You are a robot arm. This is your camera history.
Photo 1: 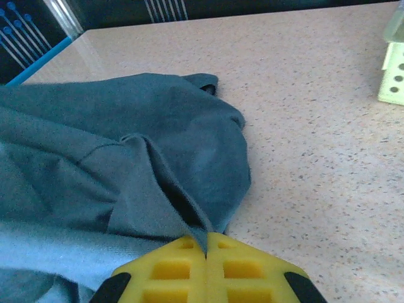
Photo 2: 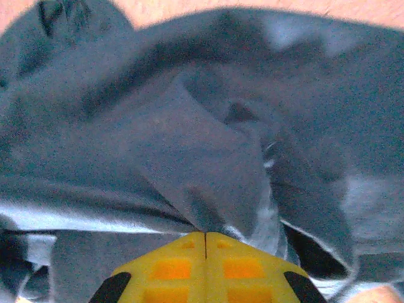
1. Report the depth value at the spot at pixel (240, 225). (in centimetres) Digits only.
11.0
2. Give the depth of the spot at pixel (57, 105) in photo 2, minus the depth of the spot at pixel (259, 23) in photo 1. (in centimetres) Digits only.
-34.8
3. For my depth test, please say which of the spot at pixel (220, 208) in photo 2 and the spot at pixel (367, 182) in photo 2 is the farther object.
spot at pixel (367, 182) in photo 2
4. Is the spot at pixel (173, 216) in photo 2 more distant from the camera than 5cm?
Yes.
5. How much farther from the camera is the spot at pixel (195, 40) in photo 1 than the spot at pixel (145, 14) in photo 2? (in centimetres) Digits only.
31.1
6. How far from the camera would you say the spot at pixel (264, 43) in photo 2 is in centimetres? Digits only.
17.5
